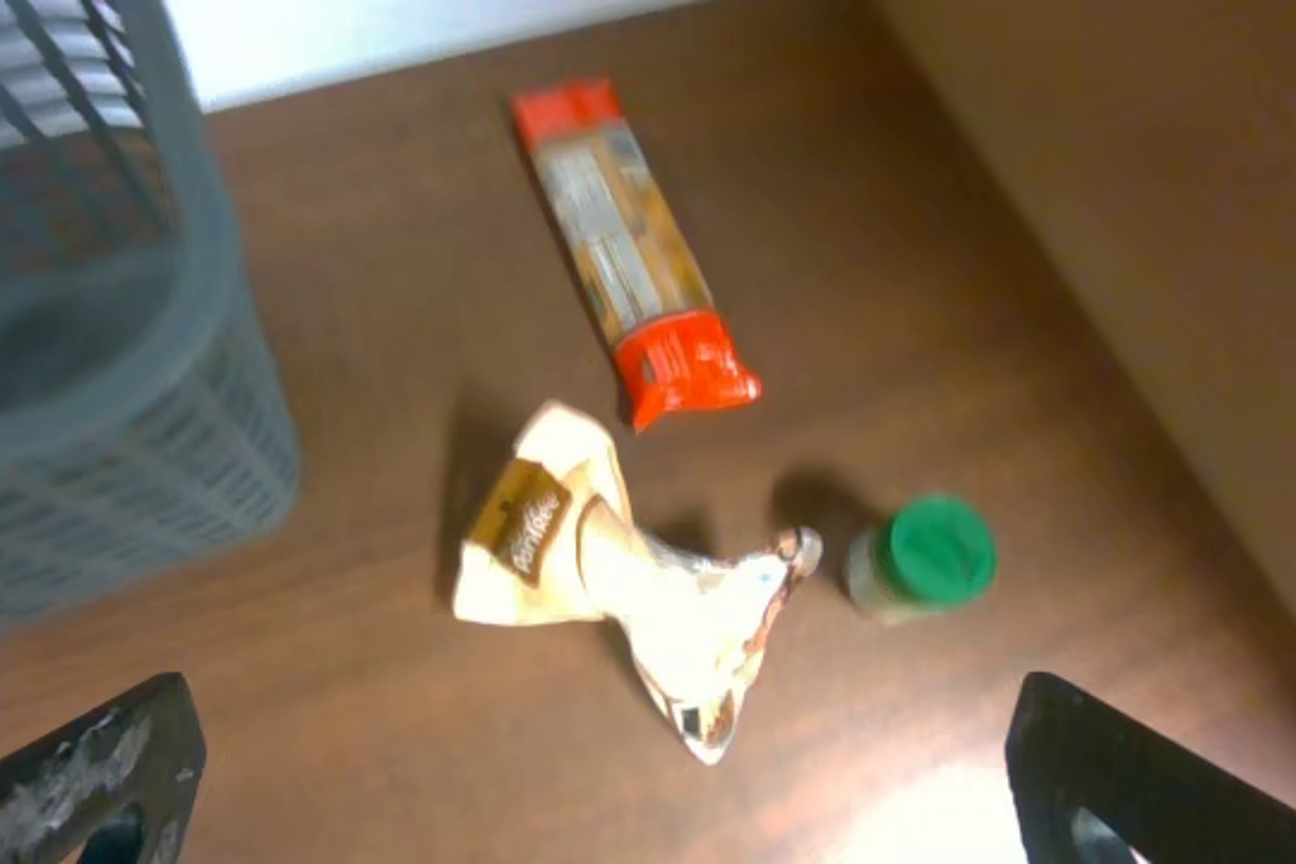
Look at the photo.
is the red-ended pasta packet thinner than 10 cm across
True or false? -> True.
